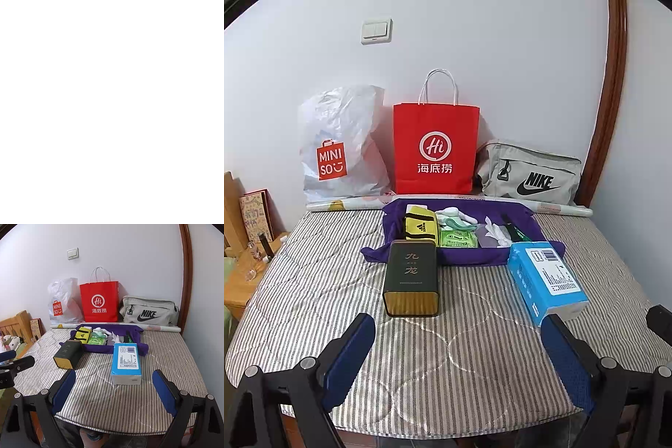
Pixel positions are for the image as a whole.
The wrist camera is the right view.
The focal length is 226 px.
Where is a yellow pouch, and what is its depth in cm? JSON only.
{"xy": [420, 227], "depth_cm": 45.1}
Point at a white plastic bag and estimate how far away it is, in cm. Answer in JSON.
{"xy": [341, 147], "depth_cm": 45.9}
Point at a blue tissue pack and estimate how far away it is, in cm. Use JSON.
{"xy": [546, 282], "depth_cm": 33.9}
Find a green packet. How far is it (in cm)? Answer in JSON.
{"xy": [458, 240], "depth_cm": 45.2}
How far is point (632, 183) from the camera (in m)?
0.570
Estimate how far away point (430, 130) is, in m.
0.526
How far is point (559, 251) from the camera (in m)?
0.450
